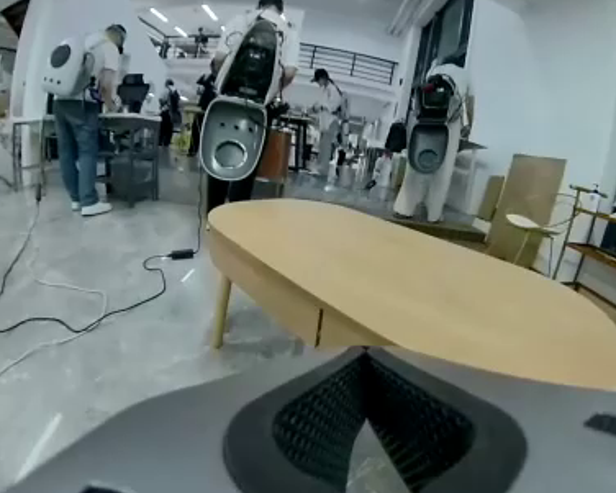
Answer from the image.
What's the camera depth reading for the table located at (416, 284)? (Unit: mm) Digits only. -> 380
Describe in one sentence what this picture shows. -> A wide-angle view of a bright, busy indoor workspace with a light wooden table in front, cables on a shiny grey floor, and several people in the background, some wearing bulky devices on their backs.
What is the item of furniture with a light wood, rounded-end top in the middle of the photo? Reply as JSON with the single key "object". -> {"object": "table"}
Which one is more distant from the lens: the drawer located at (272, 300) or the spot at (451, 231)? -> spot at (451, 231)
